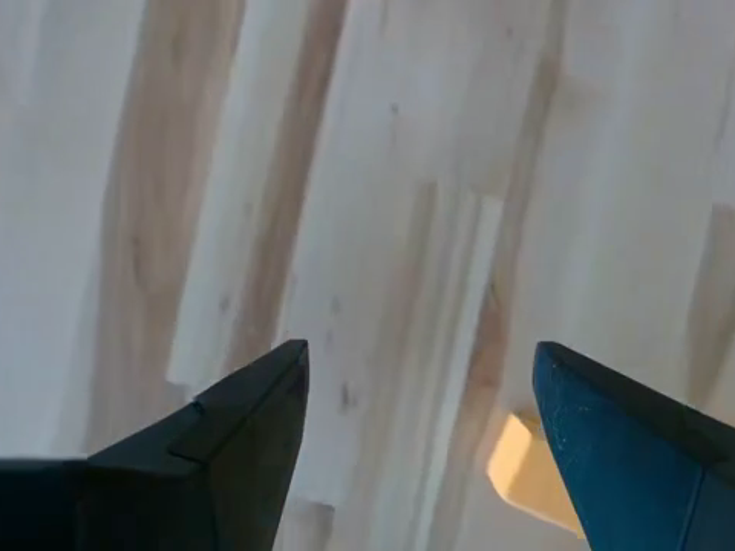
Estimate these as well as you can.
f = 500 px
the spot at pixel <305, 498> distance to camera: 22.3 cm.
closest to lens, the spot at pixel <314, 358> or the spot at pixel <542, 449>: The spot at pixel <542, 449>.
range to the spot at pixel <77, 450>: 22.4 cm.
the spot at pixel <121, 319> depth: 22.3 cm.
the spot at pixel <403, 449> camera depth: 22.2 cm.
the spot at pixel <493, 26> observed depth: 21.7 cm.
the spot at pixel <77, 450>–the spot at pixel <121, 319> distance: 6.3 cm.
